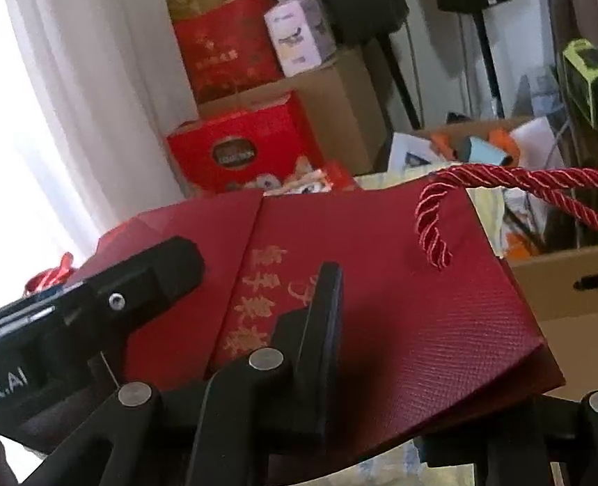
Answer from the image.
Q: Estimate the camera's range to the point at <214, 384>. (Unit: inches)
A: about 3.2 inches
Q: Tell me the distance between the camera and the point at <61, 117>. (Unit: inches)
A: about 26.5 inches
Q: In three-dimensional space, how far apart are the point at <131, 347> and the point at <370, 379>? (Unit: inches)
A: about 3.2 inches
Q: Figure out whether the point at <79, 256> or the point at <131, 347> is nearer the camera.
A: the point at <131, 347>
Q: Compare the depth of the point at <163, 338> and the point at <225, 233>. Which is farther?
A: the point at <225, 233>
